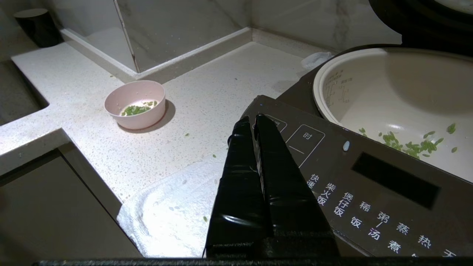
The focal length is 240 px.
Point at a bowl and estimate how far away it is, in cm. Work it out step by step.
Location: (140, 92)
Edge pixels: (105, 109), (164, 101)
Span in pixels = √((164 − 105)² + (109 − 101)²) = 60 px
True span ≈ 11.8 cm
Distance from the camera = focal length × true span ÷ span in pixels = 240 × 11.8 ÷ 60 = 47.2 cm
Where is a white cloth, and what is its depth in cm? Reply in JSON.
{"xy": [160, 218], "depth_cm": 32.7}
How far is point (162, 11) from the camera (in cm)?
52.1
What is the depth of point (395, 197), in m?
0.130
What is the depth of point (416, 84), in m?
0.327
